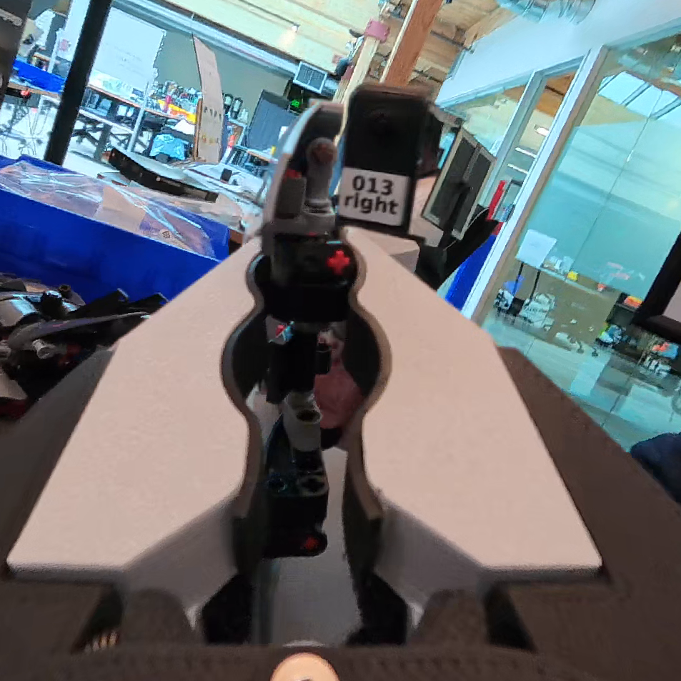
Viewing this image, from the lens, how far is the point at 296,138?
0.348ft

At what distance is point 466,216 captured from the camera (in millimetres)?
1928

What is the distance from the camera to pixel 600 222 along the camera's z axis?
13.914ft

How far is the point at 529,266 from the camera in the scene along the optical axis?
449.2cm

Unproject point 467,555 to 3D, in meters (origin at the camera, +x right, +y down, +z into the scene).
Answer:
(0.014, 0.023, 0.067)

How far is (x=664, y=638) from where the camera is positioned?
2.41 inches

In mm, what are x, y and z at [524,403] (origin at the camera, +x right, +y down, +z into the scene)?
(26, 8, 86)

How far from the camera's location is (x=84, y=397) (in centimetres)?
8.4

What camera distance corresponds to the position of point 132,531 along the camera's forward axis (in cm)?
6.7

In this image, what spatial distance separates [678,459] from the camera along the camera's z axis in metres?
0.46

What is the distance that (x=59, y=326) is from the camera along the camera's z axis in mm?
287
